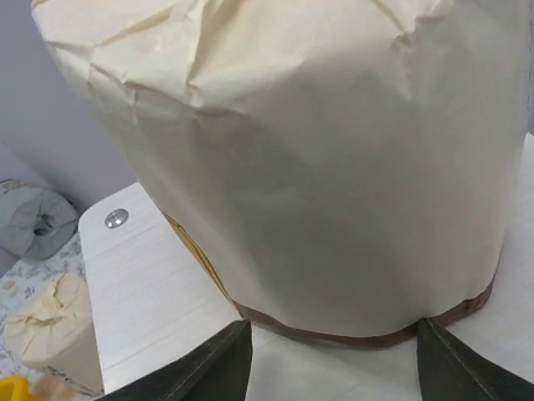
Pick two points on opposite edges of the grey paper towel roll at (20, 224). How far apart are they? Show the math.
True size ~ 10.8 cm
Edges: (6, 248), (42, 189)
Apparent size = sqrt((42 - 6)**2 + (248 - 189)**2) = 69 px
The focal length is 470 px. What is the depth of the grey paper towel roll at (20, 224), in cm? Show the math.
Distance from the camera = focal length * true size / apparent size = 470 * 10.8 / 69 = 73.6 cm
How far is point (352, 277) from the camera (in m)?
0.12
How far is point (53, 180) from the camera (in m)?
0.79
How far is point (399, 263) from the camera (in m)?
0.12
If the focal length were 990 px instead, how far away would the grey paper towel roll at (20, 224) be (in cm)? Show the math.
Distance from the camera = focal length * true size / apparent size = 990 * 10.8 / 69 = 155.0 cm
